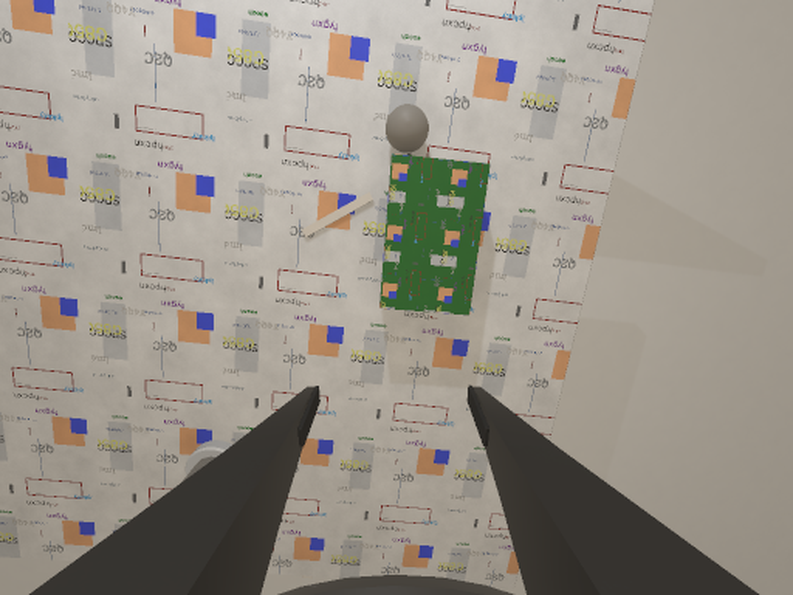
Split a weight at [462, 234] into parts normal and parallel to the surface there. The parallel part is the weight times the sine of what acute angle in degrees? 0 deg
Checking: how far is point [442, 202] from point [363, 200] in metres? 0.12 meters
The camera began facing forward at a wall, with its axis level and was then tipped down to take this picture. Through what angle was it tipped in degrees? 78 deg
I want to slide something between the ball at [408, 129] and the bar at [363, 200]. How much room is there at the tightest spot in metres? 0.07 meters
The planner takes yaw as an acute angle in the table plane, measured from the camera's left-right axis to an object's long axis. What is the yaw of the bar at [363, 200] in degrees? 28 deg
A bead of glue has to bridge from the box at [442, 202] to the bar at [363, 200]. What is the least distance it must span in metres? 0.02 meters
